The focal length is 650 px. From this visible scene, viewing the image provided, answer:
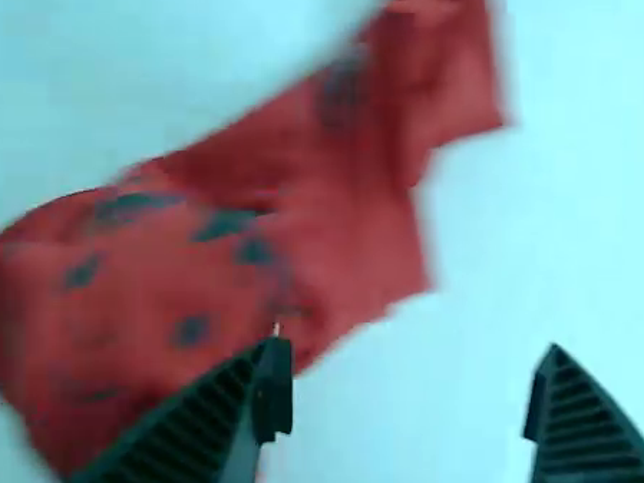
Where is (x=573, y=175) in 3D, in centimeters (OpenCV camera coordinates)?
(9.2, -2.4, 23.9)

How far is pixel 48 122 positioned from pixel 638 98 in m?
0.231

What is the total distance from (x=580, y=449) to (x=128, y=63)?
0.232 meters

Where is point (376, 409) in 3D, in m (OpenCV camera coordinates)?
(0.022, 0.066, 0.253)

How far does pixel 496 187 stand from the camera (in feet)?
0.799

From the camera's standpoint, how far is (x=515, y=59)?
0.241 meters

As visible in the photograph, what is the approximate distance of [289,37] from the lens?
0.837 feet

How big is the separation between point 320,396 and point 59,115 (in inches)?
6.22

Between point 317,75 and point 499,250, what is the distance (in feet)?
0.315

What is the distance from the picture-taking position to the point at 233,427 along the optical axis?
10.4 centimetres

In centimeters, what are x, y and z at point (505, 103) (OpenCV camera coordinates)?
(6.8, -5.1, 24.2)

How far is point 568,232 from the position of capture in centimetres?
24.0

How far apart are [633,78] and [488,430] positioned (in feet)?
0.459

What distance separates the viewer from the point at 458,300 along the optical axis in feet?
0.810

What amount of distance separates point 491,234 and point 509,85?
5.5cm

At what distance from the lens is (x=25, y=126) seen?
0.275 metres

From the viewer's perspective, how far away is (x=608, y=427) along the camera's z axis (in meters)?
0.096

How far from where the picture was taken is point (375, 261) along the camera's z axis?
0.796 feet
